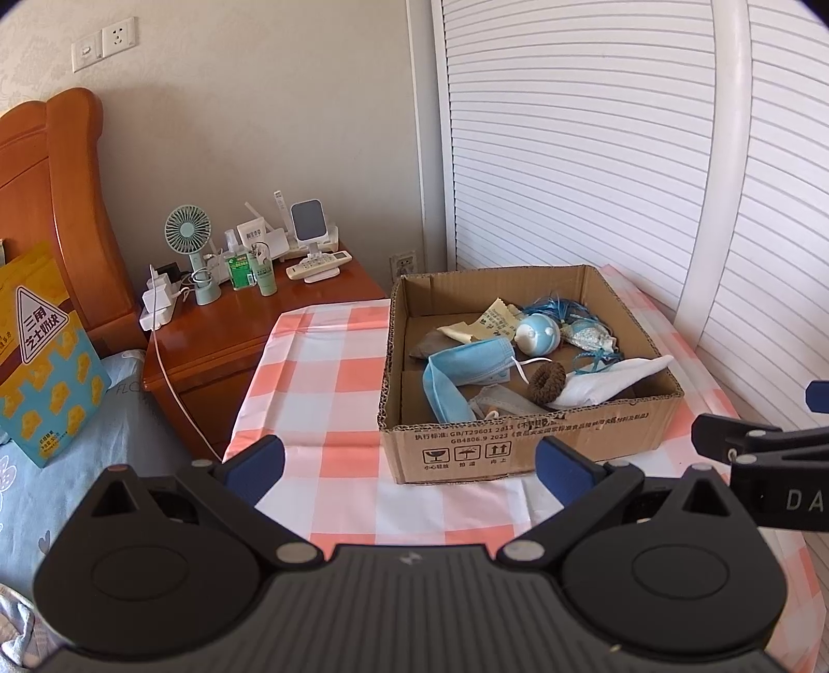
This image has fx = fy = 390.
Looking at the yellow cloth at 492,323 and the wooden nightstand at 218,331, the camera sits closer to the yellow cloth.
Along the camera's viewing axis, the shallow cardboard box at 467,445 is 28.3 centimeters out.
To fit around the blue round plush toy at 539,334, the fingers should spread 4.9 centimeters.
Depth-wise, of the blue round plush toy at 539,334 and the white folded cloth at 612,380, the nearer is the white folded cloth.
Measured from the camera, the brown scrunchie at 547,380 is 35.1 centimeters away.
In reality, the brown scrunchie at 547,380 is 4.4 centimeters wide.
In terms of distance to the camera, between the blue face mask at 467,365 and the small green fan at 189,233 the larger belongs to the small green fan.
